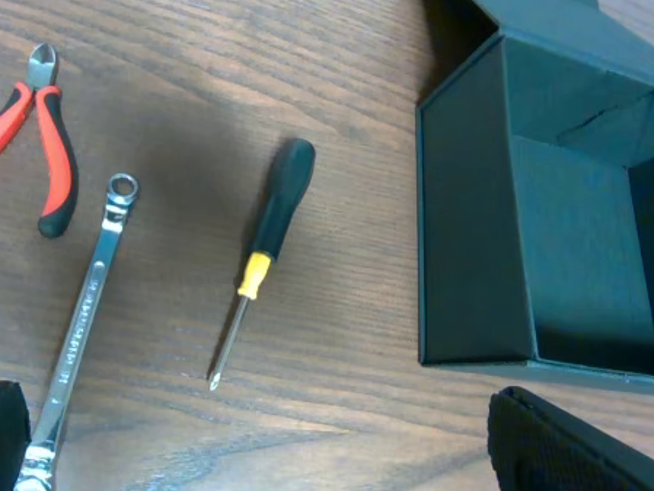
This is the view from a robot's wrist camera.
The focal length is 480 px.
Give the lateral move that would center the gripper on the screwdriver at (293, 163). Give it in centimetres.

Close to 2.0 cm right.

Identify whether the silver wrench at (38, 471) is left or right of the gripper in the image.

Easy: left.

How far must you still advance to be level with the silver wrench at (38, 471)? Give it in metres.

About 0.070 m, forward only.

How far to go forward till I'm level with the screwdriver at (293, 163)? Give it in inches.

Close to 7.6 in.

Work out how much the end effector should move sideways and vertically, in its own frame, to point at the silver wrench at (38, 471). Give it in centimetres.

Go 9.6 cm left and 10.7 cm down.

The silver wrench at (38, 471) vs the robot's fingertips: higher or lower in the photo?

In the photo, the silver wrench at (38, 471) appears lower than the robot's fingertips.

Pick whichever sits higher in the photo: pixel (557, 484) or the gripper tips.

The gripper tips are higher in the photo.

